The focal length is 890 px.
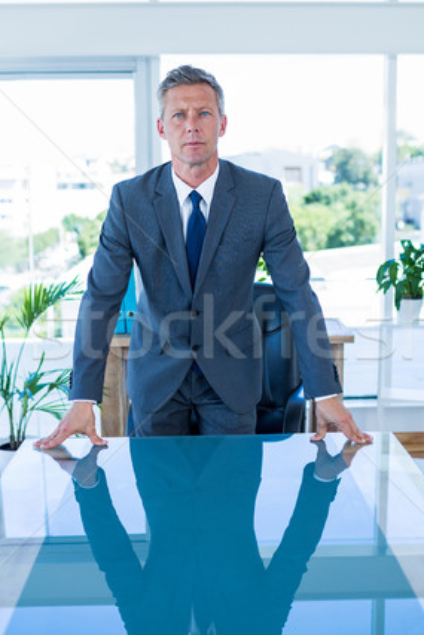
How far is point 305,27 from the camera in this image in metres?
4.45

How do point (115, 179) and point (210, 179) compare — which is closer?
point (210, 179)

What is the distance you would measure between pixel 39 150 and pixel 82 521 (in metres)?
3.45

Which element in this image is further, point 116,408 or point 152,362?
point 116,408

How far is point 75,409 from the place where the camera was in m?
2.07

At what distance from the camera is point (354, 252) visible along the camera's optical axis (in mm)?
4828

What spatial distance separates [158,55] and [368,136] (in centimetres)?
118

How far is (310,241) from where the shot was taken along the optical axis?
4832 millimetres

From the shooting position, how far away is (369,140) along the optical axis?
472 cm

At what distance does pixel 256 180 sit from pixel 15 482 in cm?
104

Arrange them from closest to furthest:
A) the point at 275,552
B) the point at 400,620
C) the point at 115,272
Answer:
the point at 400,620
the point at 275,552
the point at 115,272

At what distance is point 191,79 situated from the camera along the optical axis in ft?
7.30

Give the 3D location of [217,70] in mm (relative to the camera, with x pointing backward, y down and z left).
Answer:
(-4623, -1280, -31)

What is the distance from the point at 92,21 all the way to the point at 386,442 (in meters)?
3.03

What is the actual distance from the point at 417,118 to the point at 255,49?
950mm

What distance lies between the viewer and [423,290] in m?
4.40

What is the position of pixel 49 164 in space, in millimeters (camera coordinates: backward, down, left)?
(-4768, -816, 862)

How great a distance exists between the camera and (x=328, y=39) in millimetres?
4464

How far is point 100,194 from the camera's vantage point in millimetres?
4755

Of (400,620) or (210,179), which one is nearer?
(400,620)

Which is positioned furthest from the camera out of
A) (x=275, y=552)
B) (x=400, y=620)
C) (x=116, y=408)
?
(x=116, y=408)

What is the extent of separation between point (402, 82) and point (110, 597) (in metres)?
3.89

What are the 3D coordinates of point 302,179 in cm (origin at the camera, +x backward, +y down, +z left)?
(-478, -74, -49)
